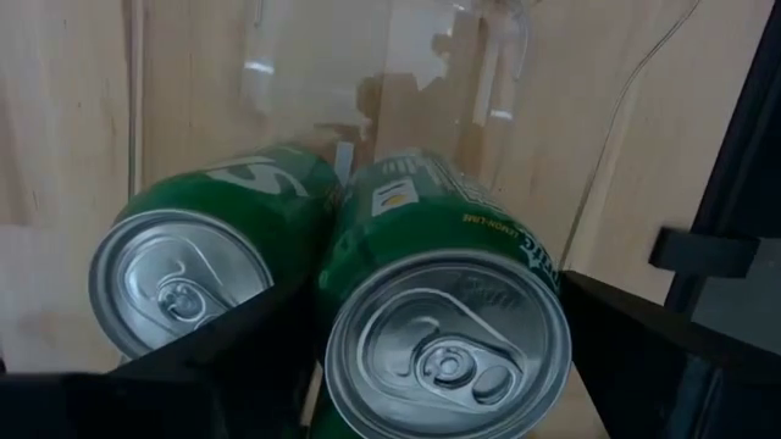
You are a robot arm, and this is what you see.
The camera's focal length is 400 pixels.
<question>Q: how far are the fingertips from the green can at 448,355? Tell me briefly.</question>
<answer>The gap from the gripper tips to the green can at 448,355 is around 2.6 cm.</answer>
